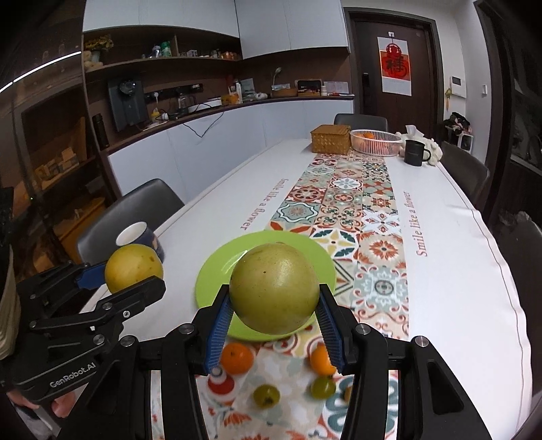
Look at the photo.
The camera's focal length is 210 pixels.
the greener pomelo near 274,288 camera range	3 in
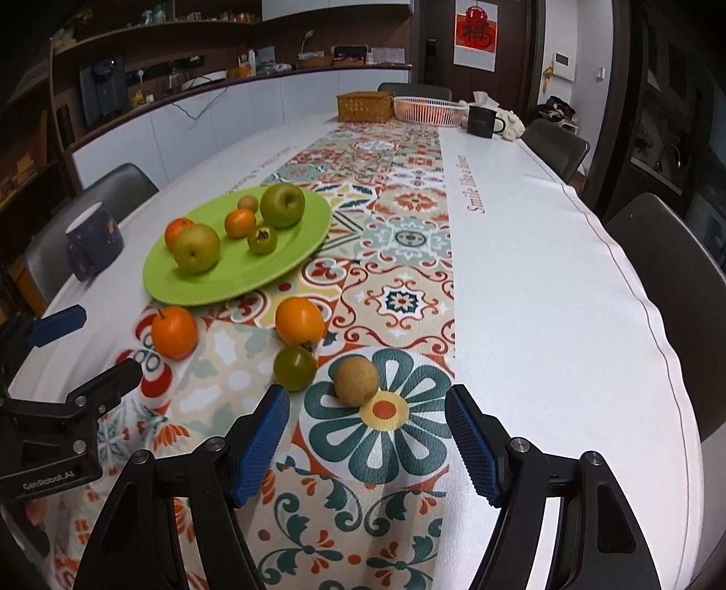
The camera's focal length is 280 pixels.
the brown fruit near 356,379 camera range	6 in
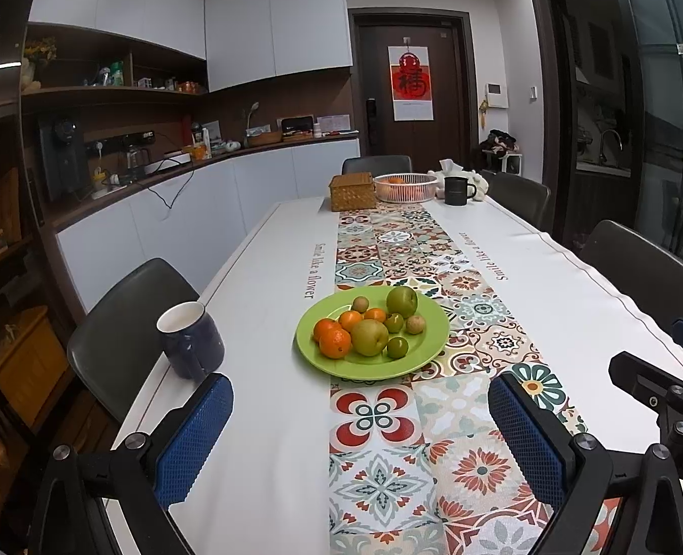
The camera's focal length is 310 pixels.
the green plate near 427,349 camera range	15 in
